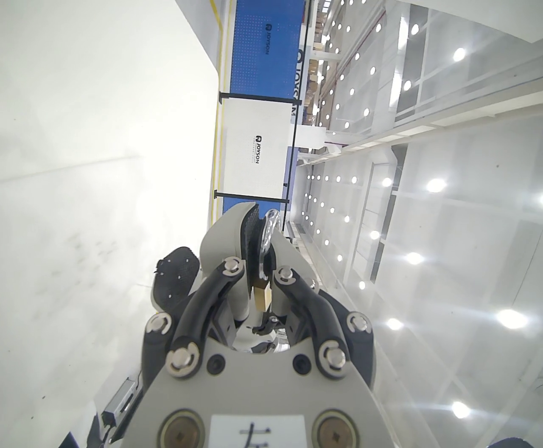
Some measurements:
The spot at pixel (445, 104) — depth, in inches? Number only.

135.1

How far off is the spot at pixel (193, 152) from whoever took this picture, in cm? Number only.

50.6

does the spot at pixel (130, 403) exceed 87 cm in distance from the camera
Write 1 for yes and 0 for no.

1

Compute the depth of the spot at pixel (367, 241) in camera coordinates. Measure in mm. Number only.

5725

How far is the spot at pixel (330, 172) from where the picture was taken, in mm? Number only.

7654

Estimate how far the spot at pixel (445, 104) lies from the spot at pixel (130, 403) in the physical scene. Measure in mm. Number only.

5911

